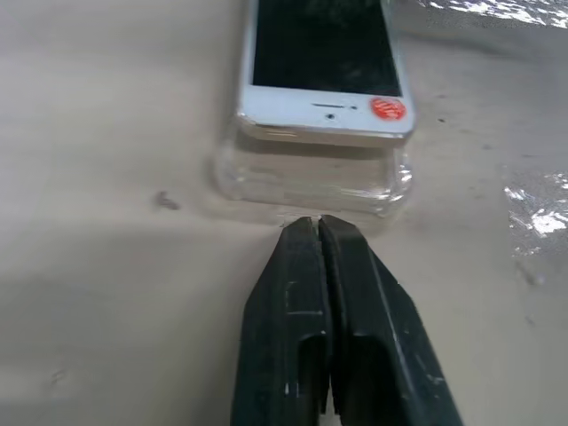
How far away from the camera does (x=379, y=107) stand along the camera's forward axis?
0.368 ft

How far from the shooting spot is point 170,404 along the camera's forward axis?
7.8 cm

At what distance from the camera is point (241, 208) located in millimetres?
106

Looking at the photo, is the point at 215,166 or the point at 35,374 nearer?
the point at 35,374

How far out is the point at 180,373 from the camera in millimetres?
81

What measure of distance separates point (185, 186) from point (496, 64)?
0.143 meters

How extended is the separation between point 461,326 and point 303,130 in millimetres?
70

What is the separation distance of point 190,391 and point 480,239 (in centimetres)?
9.3

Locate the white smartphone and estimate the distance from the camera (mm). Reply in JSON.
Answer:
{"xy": [321, 67], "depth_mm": 119}

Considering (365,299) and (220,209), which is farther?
(220,209)

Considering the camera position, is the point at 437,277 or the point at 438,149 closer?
the point at 437,277

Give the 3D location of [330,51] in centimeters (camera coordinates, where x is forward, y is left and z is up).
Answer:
(12.4, -1.6, 5.7)

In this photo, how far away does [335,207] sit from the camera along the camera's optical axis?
0.358 feet

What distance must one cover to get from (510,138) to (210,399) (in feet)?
0.441

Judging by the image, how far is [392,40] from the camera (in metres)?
0.132

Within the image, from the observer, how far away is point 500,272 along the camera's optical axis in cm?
10.3

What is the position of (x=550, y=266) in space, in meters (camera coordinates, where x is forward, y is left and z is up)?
(0.105, -0.081, -0.016)

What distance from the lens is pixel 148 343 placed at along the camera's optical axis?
0.085 m
